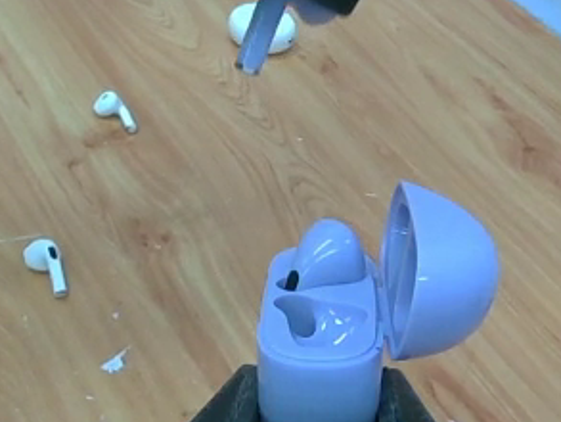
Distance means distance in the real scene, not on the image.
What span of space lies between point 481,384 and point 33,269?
0.745 feet

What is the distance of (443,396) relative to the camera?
346 millimetres

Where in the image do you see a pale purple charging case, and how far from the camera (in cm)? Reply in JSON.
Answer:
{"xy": [324, 348], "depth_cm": 11.4}

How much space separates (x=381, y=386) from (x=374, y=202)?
0.327 m

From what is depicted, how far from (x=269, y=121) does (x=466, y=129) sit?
142 millimetres

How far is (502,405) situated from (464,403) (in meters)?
0.020

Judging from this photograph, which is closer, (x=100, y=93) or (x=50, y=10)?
(x=100, y=93)

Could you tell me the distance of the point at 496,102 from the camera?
22.11 inches

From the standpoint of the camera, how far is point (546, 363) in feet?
1.218

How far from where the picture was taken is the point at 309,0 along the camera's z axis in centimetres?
16.9

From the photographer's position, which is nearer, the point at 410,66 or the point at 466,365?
the point at 466,365

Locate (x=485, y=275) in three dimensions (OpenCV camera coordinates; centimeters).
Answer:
(3.3, 1.0, 11.6)

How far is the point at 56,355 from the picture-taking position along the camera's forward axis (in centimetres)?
33.8

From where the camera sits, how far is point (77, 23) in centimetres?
55.5

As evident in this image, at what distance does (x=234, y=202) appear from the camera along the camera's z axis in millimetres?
434

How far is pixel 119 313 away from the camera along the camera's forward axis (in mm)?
361

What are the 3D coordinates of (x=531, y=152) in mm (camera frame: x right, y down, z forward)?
(177, -41, 517)

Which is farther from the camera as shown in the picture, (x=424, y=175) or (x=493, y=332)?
(x=424, y=175)
